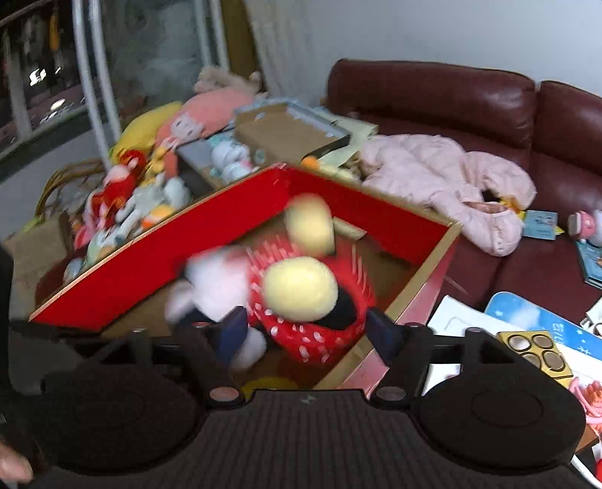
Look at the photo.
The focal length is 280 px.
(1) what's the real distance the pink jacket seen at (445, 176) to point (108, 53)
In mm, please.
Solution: ~1592 mm
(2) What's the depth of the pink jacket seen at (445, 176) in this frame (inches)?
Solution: ~29.6 in
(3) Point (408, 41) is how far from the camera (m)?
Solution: ~0.987 m
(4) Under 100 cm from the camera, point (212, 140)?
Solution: yes
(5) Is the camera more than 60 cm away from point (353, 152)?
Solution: yes
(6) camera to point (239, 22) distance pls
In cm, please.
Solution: ~118.3 cm
